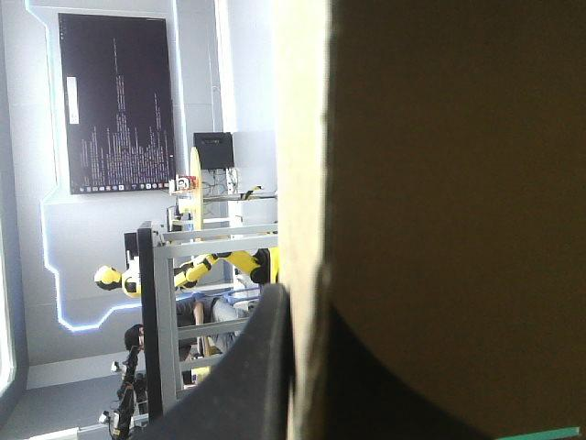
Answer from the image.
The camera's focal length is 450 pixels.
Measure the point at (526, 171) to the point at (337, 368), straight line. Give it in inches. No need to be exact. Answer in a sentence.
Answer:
The segment joining the point at (526, 171) and the point at (337, 368) has a length of 2 in.
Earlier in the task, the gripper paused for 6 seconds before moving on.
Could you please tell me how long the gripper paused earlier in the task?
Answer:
The gripper paused for 6 seconds.
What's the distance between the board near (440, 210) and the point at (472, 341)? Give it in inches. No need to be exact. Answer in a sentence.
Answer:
As the crow flies, the board near (440, 210) to the point at (472, 341) is 1 in.
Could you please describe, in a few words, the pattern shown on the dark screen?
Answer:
Pale, spiky vertical lines
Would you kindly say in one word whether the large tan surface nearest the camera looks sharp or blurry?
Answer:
Blurry
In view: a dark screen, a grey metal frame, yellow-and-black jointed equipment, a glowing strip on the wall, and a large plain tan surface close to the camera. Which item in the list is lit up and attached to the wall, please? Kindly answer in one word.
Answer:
Strip
